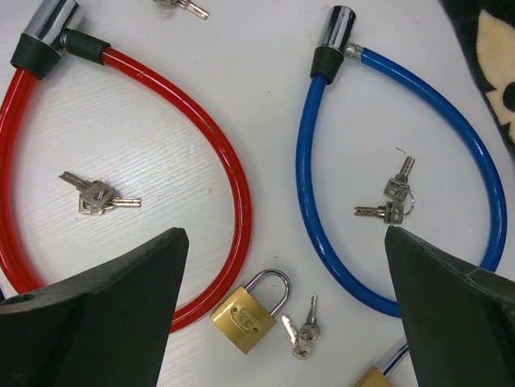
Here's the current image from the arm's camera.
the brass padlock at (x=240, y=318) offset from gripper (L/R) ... 3.2 centimeters left
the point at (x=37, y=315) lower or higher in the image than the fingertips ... lower
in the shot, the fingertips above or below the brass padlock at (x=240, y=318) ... above
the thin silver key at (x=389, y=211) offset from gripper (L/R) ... 8.2 centimeters right
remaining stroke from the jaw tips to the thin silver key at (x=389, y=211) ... 8.4 centimeters
